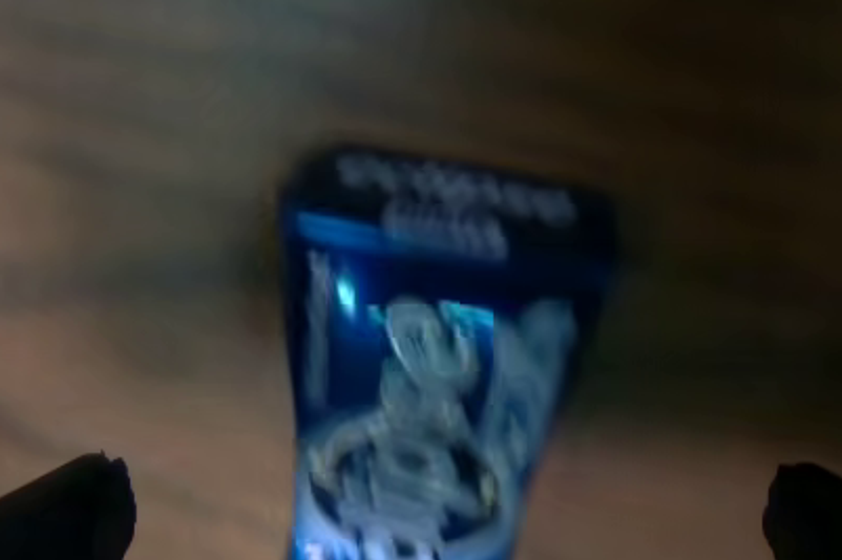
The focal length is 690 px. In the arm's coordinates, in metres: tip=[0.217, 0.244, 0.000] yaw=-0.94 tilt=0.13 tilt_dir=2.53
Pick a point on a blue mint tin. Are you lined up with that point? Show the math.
Blue mint tin: pixel (448, 254)
Going straight down, the gripper lands at: (458, 462)
Offset right in the image ≈ -0.001 m
Offset up in the image ≈ 0.036 m
Image right, in the arm's axes = (cos(yaw), sin(yaw)) = (cos(-0.94), sin(-0.94)) = (0.590, -0.808)
Image up, in the arm's axes = (-sin(yaw), cos(yaw)) = (0.808, 0.590)
Move = offset right · image right + offset up · image up = -0.001 · (0.590, -0.808) + 0.036 · (0.808, 0.590) = (0.028, 0.022) m
New position = tip + move = (0.217, 0.244) + (0.028, 0.022) = (0.245, 0.266) m
Length of the move = √(0.028² + 0.022²) = 0.036 m
Lined up (within 0.02 m)? 0.036 ≥ 0.02, so no
